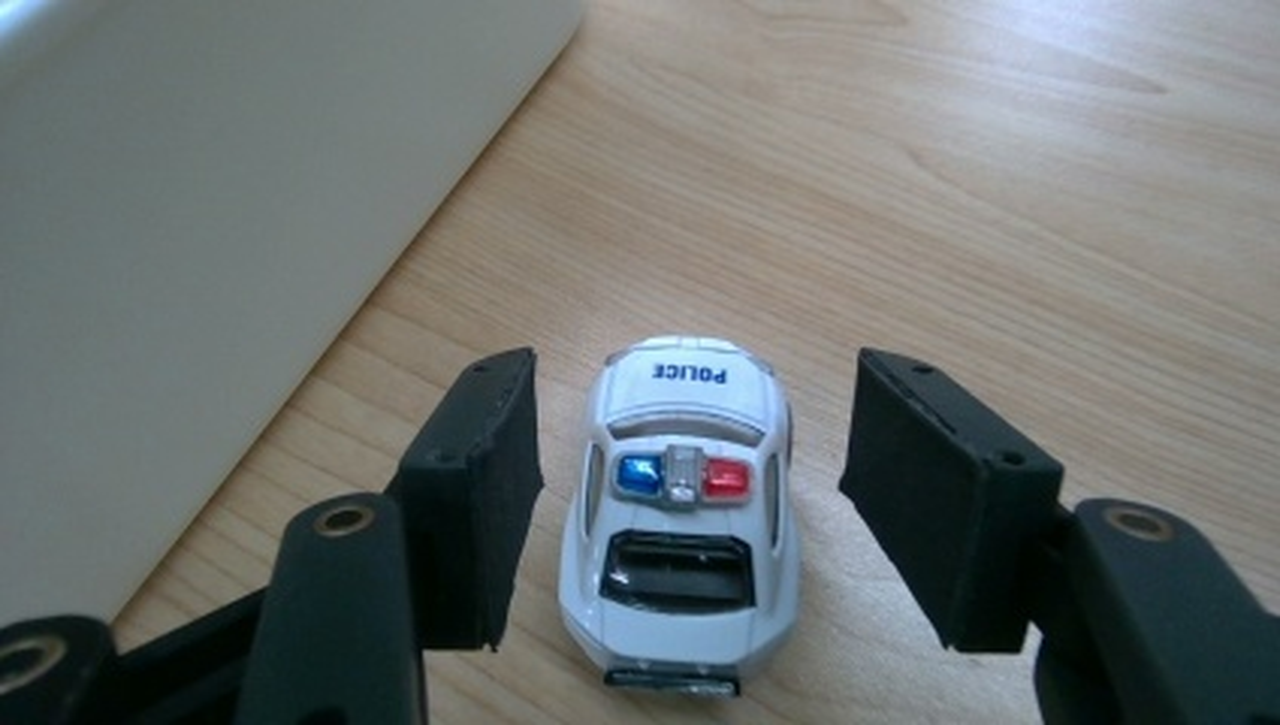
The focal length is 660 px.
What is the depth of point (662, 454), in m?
0.092
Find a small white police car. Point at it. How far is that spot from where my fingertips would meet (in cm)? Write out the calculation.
Where the fingertips would meet: pixel (690, 400), depth ≈ 11.2 cm
Small white police car: pixel (680, 524), depth ≈ 8.9 cm
Forward = object depth - fingertip depth = 8.9 - 11.2 = -2.3 cm
Right of the fingertips ≈ -0.3 cm
Down from the fingertips ≈ 1.6 cm
Straight-line distance = √(forward² + right² + down²) = √((-2.3)² + (-0.3)² + 1.6²) = 2.8 cm
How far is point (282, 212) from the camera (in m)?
0.122
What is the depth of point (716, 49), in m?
0.194
